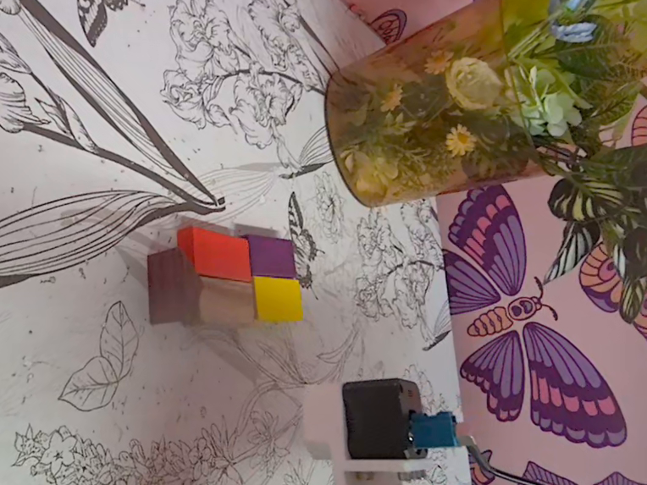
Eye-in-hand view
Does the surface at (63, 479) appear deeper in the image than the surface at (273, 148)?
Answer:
no
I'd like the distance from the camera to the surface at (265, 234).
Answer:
It's 0.467 m away.
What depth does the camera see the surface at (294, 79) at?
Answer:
0.557 m from the camera.
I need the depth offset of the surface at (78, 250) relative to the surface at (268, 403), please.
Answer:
Just about -0.133 m.
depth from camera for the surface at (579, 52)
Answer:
That's 0.527 m.
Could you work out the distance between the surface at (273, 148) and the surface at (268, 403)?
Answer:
Straight line: 0.202 m.
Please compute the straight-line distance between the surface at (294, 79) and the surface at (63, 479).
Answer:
The distance is about 0.403 m.
